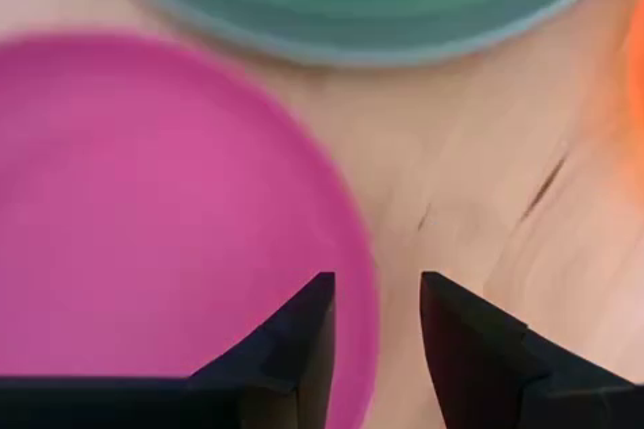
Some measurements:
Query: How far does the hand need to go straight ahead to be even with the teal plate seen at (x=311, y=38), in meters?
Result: 0.07
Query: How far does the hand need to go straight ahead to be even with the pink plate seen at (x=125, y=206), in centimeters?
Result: 6
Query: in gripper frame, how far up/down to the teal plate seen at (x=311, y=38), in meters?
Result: up 0.06
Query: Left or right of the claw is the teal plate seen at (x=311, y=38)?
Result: left
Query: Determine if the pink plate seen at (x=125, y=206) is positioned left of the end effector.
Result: yep
